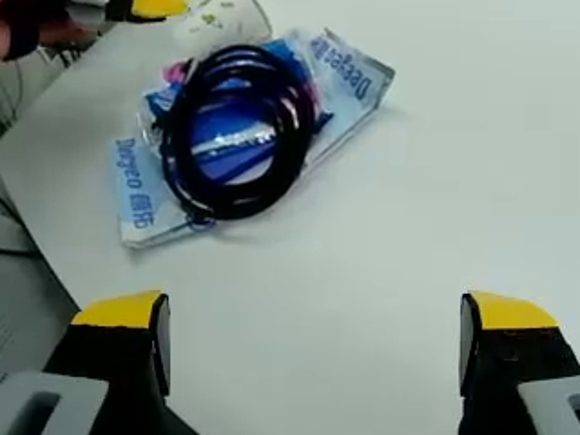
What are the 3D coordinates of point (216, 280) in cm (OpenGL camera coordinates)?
(-4.3, -3.8, -22.5)

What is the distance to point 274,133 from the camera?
10.05 inches

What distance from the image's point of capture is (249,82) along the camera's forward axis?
0.847ft

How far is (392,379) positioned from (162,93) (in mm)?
254

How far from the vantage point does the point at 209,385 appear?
192mm

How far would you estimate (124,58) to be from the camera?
42.6 centimetres

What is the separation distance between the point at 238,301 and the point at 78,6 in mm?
245

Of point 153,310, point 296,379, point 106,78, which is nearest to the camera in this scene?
point 153,310

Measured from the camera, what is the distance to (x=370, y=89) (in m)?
0.24

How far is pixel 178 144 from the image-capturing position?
25.5 centimetres

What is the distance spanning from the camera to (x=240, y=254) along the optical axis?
230mm

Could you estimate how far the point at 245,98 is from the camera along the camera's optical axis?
0.26 m

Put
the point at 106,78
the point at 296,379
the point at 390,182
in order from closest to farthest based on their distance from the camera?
the point at 296,379
the point at 390,182
the point at 106,78

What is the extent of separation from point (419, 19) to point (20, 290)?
0.42 m

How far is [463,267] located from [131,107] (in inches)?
13.03

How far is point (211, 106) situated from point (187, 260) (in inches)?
4.41

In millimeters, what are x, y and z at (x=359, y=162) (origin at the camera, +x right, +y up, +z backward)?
(44, 34, -238)

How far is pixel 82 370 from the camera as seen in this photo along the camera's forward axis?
7.4 cm

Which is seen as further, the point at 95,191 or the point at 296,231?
the point at 95,191

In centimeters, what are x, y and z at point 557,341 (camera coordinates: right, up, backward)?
(6.4, -3.5, -7.5)

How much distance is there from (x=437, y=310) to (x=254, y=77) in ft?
0.63

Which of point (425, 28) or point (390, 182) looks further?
point (425, 28)

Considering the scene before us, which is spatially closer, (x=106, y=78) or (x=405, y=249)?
(x=405, y=249)
